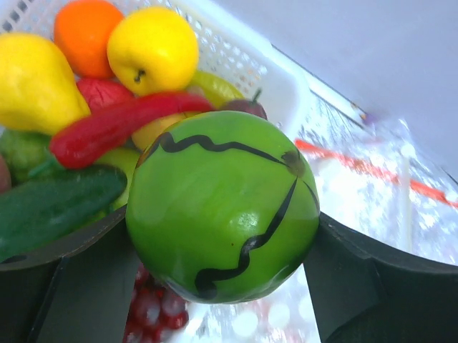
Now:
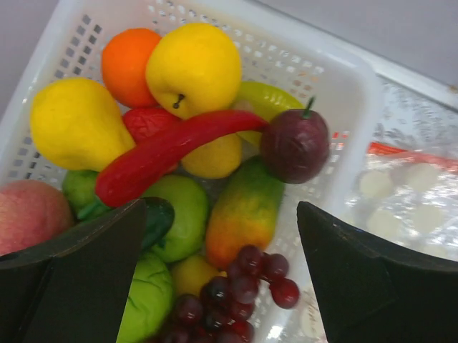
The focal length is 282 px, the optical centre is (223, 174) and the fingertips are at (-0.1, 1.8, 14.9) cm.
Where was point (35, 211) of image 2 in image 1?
out of view
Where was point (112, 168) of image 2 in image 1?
[72, 130]
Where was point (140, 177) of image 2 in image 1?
[100, 142]
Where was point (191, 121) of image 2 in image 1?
[150, 97]
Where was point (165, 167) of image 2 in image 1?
[123, 136]
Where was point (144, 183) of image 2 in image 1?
[103, 148]
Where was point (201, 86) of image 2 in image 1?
[163, 66]
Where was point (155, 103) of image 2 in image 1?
[112, 76]
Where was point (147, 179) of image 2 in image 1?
[106, 145]
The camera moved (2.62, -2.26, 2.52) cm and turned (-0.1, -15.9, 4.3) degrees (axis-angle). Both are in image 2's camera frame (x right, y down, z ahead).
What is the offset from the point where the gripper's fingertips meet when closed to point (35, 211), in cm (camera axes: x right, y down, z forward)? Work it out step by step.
Same point in image 1: out of view, so can't triangulate
Depth ≈ 20.1 cm
Right of the camera ≈ -13.6 cm
Down from the camera ≈ 2.7 cm
From the fingertips = (right, down, depth) − fingertips = (-13.6, 2.7, 20.1) − (-0.1, 1.8, 14.9) = (-13.5, 0.9, 5.2) cm
Between the fingers? no
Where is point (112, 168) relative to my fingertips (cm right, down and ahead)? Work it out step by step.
Same point in image 1: (72, 130)
Lens distortion: small
With the camera's turn undone = (72, 130) rotated by (0.1, 15.9, -4.3) degrees = (159, 141)
Shift in x = 159 − 112 = 47 px
Pixels from centre = 159 − 223 = -64 px
Depth = (focal length × move right − pixels from centre × move ahead) ÷ shift = (282 × 2.62 − (-64) × 2.52) ÷ 47 = (738.84 − (-161.28)) ÷ 47 = 900.12 ÷ 47 = 19.2 cm
Right of the camera = (x − centre x) × depth ÷ focal length = (112 − 223) × 19.2 ÷ 282 = -7.6 cm
Down from the camera = (y − centre y) × depth ÷ focal length = (168 − 174) × 19.2 ÷ 282 = -0.4 cm
From the fingertips = (right, down, depth) − fingertips = (-7.6, -0.4, 19.2) − (-0.1, 1.8, 14.9) = (-7.5, -2.2, 4.3) cm
Between the fingers? no
